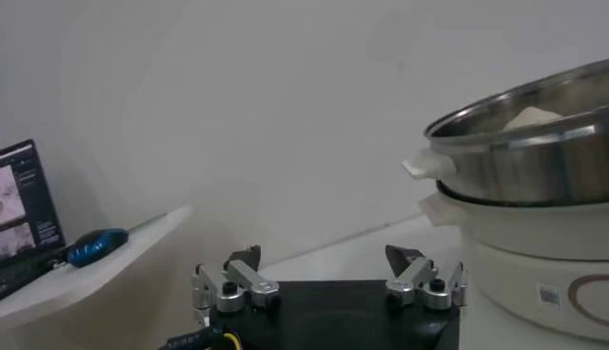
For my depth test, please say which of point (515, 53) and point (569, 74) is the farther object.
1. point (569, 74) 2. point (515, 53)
2. point (515, 53)

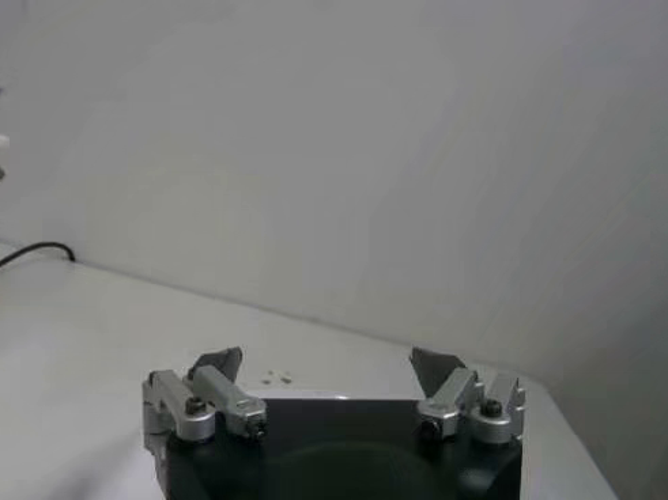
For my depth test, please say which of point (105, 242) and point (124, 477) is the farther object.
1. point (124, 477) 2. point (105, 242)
2. point (105, 242)

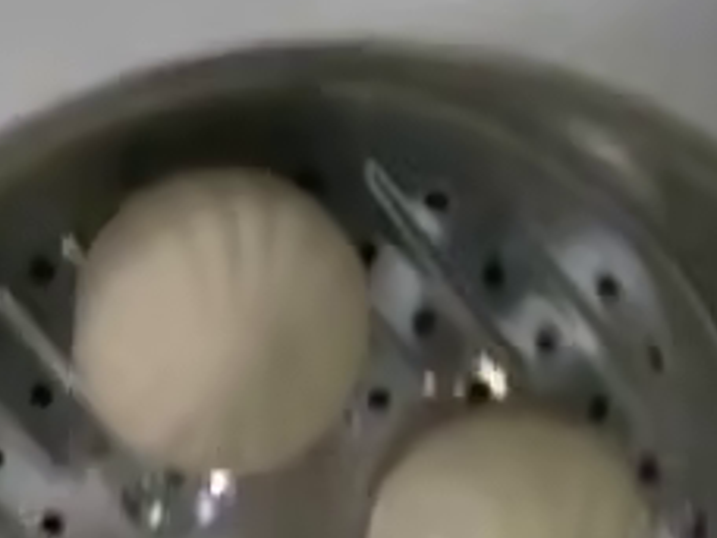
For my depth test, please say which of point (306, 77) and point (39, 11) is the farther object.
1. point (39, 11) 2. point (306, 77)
1. point (39, 11)

